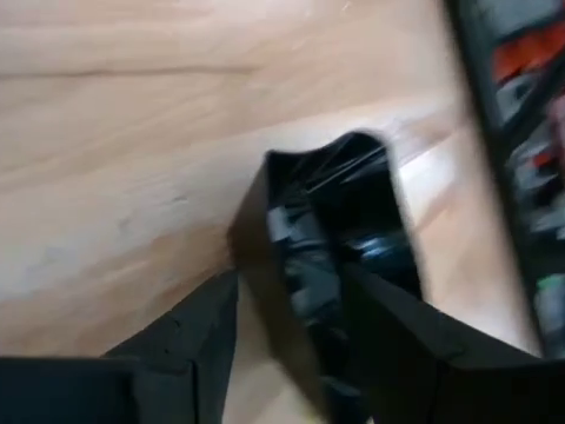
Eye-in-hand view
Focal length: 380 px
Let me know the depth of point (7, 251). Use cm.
8.4 cm
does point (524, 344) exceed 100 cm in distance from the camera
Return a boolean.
False
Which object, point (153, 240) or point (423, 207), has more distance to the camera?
Point (423, 207)
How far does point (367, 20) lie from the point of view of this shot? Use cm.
27.3 cm
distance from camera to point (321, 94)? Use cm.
20.7 cm
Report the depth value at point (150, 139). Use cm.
11.9 cm
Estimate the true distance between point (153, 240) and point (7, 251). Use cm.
3.9 cm
